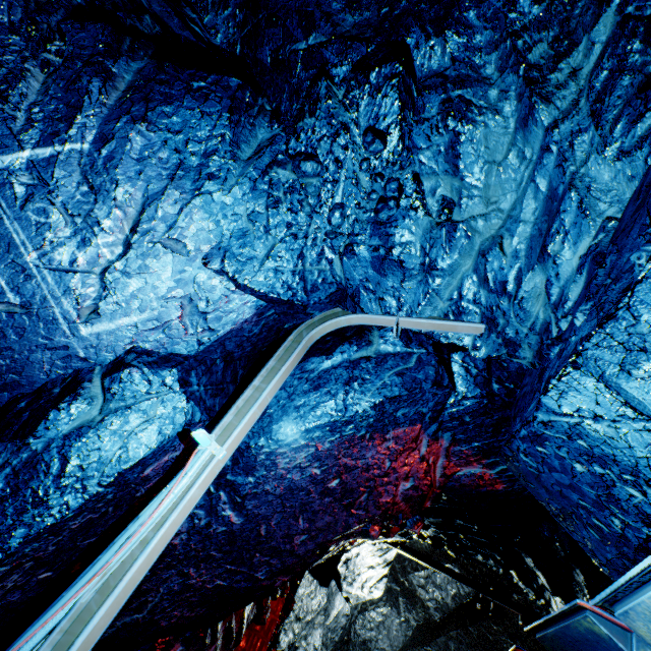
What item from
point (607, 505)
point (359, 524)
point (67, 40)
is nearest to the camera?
point (607, 505)

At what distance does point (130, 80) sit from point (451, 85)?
2226 millimetres

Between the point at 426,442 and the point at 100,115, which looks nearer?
the point at 100,115

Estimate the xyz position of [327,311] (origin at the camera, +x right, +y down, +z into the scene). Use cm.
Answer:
(2, -14, 342)

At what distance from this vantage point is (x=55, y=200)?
7.34 feet

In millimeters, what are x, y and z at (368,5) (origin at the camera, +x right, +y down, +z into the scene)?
(305, -2259, 2299)

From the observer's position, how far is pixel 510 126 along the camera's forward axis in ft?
7.38

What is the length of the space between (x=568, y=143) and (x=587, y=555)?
5093 millimetres

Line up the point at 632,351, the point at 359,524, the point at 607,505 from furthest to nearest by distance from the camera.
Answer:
the point at 359,524
the point at 607,505
the point at 632,351

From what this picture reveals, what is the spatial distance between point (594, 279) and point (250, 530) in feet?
11.0

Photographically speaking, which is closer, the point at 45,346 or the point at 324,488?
the point at 45,346

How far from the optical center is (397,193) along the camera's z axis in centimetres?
264

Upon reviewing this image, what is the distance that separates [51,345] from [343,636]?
54.6 ft

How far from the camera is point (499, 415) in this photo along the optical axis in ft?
10.1

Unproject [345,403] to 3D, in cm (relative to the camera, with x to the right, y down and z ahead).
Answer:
(18, 70, 291)

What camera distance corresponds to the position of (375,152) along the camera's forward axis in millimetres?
2488

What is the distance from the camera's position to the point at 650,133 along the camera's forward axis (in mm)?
1616

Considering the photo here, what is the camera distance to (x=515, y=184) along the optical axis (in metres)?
2.39

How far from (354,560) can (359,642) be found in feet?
22.3

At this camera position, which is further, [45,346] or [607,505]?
[45,346]

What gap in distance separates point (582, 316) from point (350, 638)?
17497 mm

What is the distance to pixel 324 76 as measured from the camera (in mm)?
2418

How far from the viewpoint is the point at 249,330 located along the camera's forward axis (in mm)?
3209
